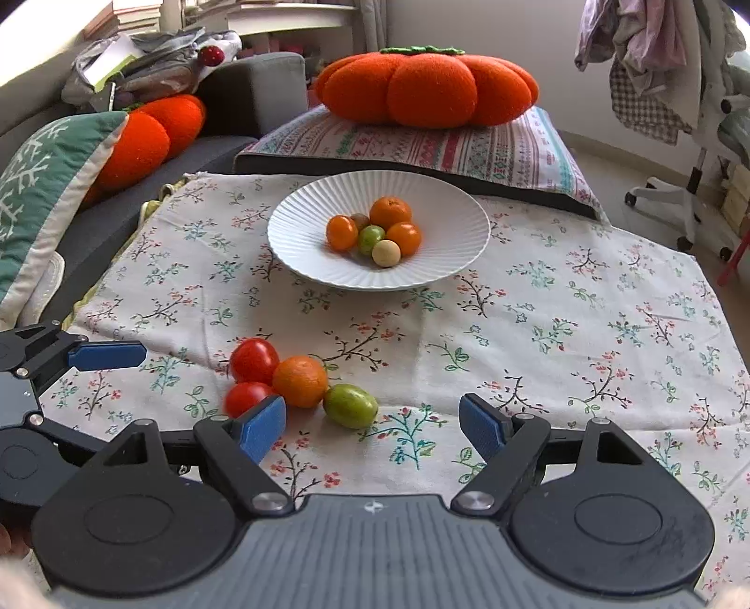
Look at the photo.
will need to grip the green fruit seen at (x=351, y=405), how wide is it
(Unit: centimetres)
Approx. 3.5 cm
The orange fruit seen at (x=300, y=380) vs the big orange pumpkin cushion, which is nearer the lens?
The orange fruit
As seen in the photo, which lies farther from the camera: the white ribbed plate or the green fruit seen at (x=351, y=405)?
The white ribbed plate
